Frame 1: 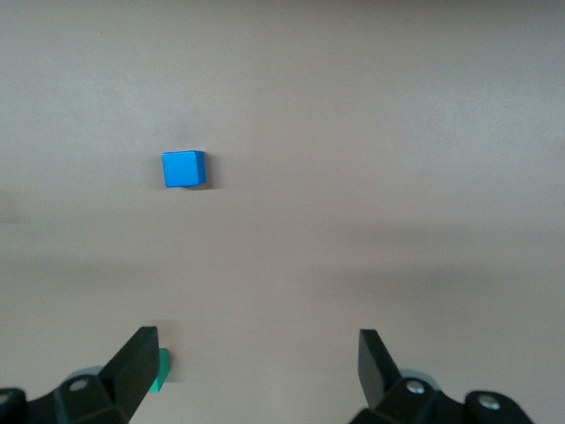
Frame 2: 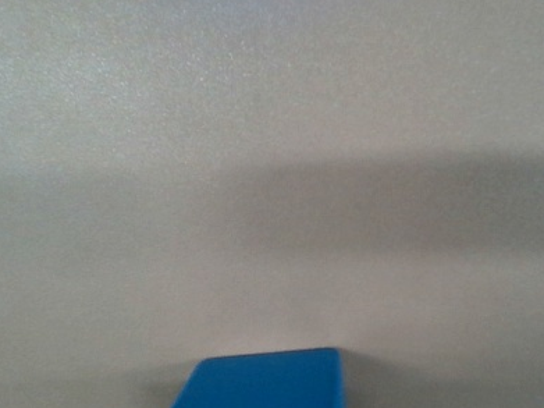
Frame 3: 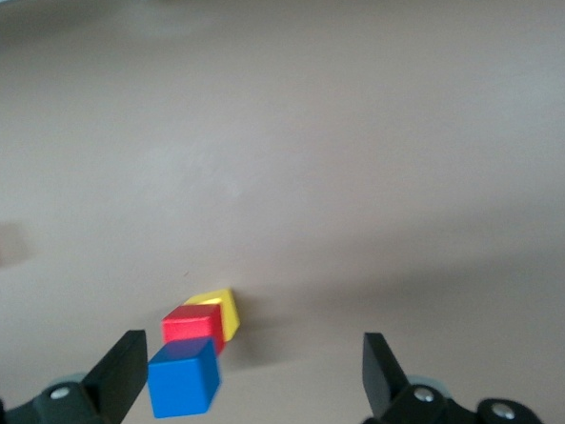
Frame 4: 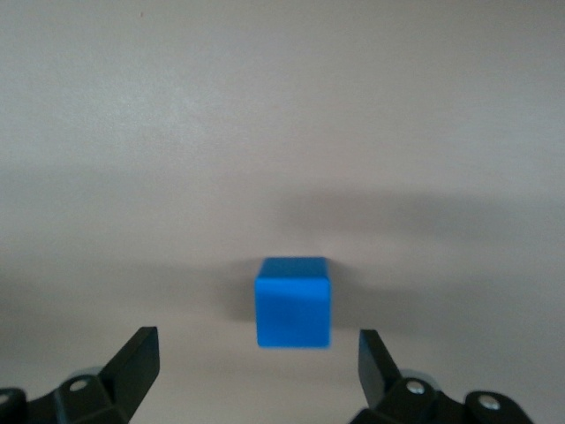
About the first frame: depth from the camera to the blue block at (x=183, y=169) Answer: around 481 millimeters
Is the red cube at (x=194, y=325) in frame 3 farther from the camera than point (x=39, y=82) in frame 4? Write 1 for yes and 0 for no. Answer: 1
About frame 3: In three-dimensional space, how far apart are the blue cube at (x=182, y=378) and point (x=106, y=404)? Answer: around 190 millimeters
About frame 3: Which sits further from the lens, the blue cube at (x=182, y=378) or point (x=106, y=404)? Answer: the blue cube at (x=182, y=378)
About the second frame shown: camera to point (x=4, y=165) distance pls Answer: around 177 millimeters
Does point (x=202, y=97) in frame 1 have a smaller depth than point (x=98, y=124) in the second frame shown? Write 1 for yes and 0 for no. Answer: 0
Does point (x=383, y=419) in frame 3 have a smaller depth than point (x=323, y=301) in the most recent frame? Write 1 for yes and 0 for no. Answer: 1
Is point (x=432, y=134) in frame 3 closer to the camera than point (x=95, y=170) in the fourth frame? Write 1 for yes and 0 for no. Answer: 0
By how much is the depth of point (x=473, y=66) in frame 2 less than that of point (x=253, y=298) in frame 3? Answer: 289 millimeters
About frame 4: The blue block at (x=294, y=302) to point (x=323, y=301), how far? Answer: around 19 millimeters
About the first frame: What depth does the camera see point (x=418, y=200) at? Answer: around 543 millimeters
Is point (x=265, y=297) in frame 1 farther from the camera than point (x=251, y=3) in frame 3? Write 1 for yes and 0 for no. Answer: 1
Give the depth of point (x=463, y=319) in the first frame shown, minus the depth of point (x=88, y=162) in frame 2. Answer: 406 millimeters
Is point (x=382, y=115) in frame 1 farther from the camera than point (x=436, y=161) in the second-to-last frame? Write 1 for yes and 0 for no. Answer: 1
